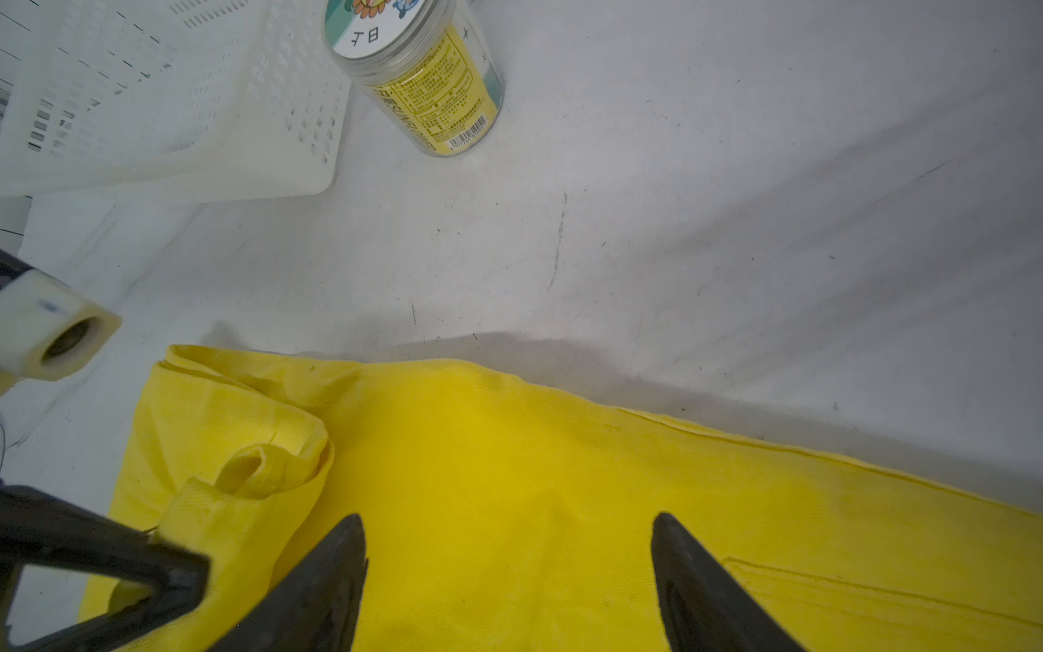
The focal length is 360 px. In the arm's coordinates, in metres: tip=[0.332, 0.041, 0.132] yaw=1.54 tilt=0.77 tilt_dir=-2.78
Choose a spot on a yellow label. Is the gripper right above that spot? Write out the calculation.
Yellow label: pixel (429, 86)
Spot straight below the gripper: (570, 474)
Offset right in the image ~ -0.065 m
Offset up in the image ~ 0.203 m
Image right, in the arm's axes = (cos(yaw), sin(yaw)) = (cos(1.54), sin(1.54)) = (0.031, 1.000)
Image up, in the arm's axes = (-sin(yaw), cos(yaw)) = (-1.000, 0.031)
Move = offset right * image right + offset up * image up = -0.065 * (0.031, 1.000) + 0.203 * (-1.000, 0.031) = (-0.205, -0.059) m
Goal = tip + move = (0.332, 0.041) + (-0.205, -0.059) = (0.127, -0.018) m
Distance to move = sqrt((-0.205)**2 + (-0.059)**2) = 0.213 m
Lined up (within 0.02 m)? 0.213 >= 0.02, so no
